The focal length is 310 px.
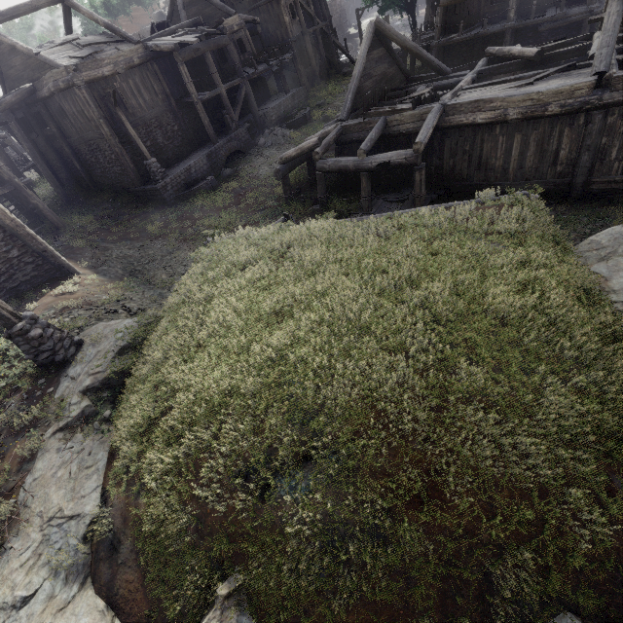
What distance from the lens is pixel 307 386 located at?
14.3 feet

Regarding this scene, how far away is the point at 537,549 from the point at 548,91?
12857mm

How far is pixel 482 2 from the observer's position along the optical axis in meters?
22.2

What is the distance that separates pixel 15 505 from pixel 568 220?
51.5 feet

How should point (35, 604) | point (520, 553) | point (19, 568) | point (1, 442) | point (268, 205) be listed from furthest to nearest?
1. point (268, 205)
2. point (1, 442)
3. point (19, 568)
4. point (35, 604)
5. point (520, 553)

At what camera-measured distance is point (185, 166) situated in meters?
18.8

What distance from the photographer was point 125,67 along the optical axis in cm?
1748

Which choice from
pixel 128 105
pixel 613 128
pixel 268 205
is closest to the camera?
pixel 613 128

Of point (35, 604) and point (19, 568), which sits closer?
point (35, 604)

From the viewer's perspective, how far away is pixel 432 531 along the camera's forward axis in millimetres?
3406

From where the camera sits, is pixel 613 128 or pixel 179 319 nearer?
pixel 179 319

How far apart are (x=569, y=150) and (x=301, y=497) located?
13615mm

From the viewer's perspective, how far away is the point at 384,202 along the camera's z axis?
1400 centimetres

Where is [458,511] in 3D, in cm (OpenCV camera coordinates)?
(161, 220, 343)

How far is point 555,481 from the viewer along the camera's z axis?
3.46 metres

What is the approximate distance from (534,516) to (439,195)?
42.4 feet

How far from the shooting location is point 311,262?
617cm

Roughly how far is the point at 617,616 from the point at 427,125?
12774 mm

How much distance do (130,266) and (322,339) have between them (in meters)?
13.2

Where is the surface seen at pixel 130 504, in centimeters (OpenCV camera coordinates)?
(-263, 282, 454)

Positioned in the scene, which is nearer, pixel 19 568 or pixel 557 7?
pixel 19 568

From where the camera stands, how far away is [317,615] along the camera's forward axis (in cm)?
346

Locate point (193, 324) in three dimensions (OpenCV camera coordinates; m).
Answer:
(-2.26, 0.25, 5.95)
